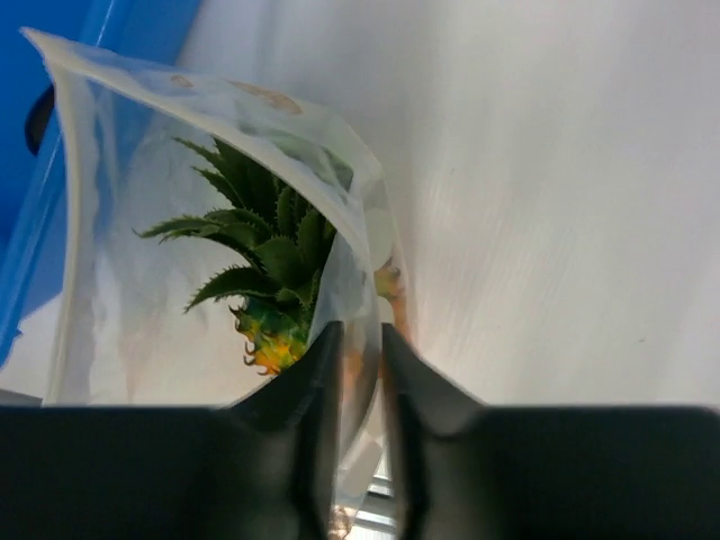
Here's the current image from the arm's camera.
how far away is pixel (120,506) from the camera in this shot
(A) 1.2 inches (B) 1.9 inches
A

how far away is pixel (591,262) from the camera in this shot
(A) 5.6 inches (B) 13.8 inches (C) 8.8 inches
B

how far away is pixel (557,387) from the camera in this shot
(A) 15.0 inches (B) 8.5 inches (C) 46.8 inches (D) 26.5 inches
A

how far away is pixel (318,365) from the camera in this shot
(A) 4.1 inches (B) 1.0 inches (C) 2.0 inches
A

how far away is pixel (515,393) from the camera in this shot
(A) 15.1 inches (B) 9.6 inches
A

how far away is pixel (5,201) from the camera in this shot
(A) 14.3 inches (B) 28.5 inches
A

How far is pixel (551,286) from me, looking through this camera?
(A) 7.8 inches (B) 14.1 inches
B

